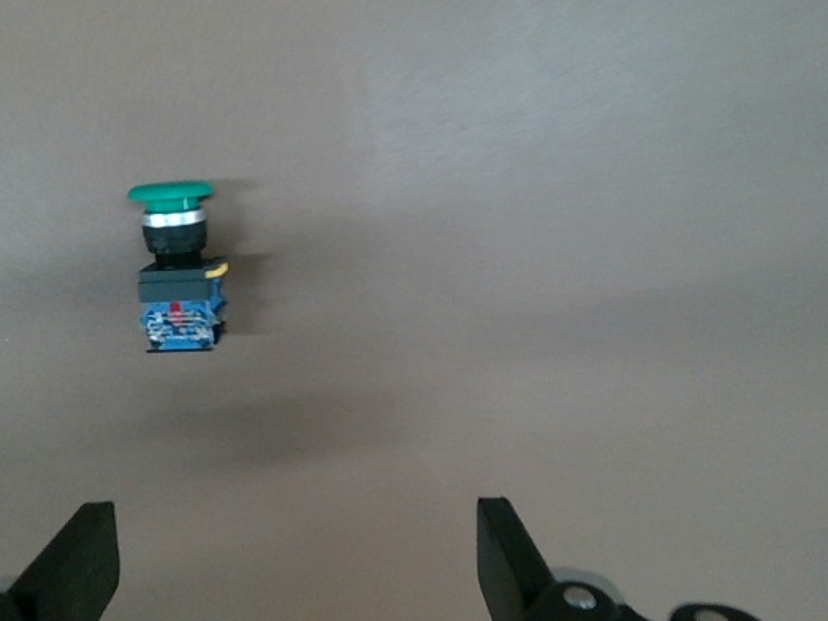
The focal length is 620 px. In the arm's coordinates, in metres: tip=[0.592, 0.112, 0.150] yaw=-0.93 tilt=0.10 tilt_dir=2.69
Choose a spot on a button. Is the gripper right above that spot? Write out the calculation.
Button: at (178, 281)
Spot straight below the gripper: (338, 361)
Error right in the picture ≈ -0.069 m
Error up in the picture ≈ 0.045 m
Picture right, in the arm's axes = (cos(yaw), sin(yaw)) = (cos(-0.93), sin(-0.93)) = (0.598, -0.802)
Picture up, in the arm's axes = (-sin(yaw), cos(yaw)) = (0.802, 0.598)
Move = error right × picture right + error up × picture up = -0.069 × (0.598, -0.802) + 0.045 × (0.802, 0.598) = (-0.005, 0.082) m
Goal = tip + move = (0.592, 0.112) + (-0.005, 0.082) = (0.587, 0.194) m
Distance to move = √((-0.005)² + 0.082²) = 0.082 m
Lined up (within 0.02 m)? 0.082 ≥ 0.02, so no
